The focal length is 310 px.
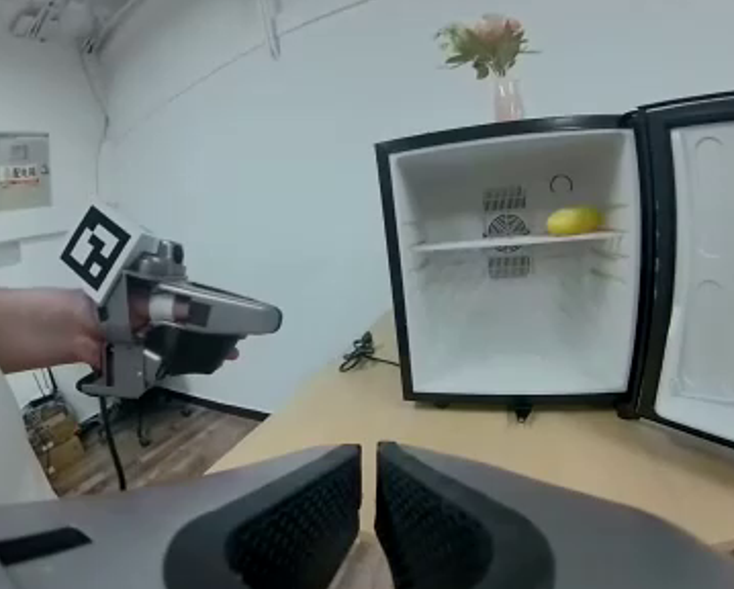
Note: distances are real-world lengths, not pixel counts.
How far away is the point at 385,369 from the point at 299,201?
93.4 cm

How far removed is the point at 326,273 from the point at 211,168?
2.940ft

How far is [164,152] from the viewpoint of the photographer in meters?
1.645

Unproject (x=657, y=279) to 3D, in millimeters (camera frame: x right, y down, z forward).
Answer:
(393, -20, 326)

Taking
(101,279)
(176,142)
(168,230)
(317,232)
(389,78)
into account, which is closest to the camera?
(101,279)

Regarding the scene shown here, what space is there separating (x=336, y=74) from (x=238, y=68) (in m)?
0.606

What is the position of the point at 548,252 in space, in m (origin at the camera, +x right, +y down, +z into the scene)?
(0.384, -0.088, 0.594)

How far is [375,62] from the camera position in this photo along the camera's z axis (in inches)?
43.19

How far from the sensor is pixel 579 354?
559 millimetres

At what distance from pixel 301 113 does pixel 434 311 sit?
3.785 feet

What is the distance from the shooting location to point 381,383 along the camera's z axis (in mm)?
692

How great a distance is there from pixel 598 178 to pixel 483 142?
0.827ft

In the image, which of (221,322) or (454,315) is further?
(454,315)

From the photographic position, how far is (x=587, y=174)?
1.656 ft

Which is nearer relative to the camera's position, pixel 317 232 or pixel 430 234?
pixel 430 234

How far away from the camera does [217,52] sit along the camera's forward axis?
53.41 inches

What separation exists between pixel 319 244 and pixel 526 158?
1.015 metres

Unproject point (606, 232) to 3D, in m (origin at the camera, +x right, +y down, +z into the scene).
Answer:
(0.408, -0.106, 0.444)

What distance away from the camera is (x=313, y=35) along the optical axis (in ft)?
3.793

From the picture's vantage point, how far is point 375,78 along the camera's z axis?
1.115 meters

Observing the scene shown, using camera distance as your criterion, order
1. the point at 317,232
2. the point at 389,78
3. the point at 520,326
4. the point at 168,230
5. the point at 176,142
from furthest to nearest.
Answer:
1. the point at 168,230
2. the point at 176,142
3. the point at 317,232
4. the point at 389,78
5. the point at 520,326

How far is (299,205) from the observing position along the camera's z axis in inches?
54.07

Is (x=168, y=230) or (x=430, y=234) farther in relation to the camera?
(x=168, y=230)
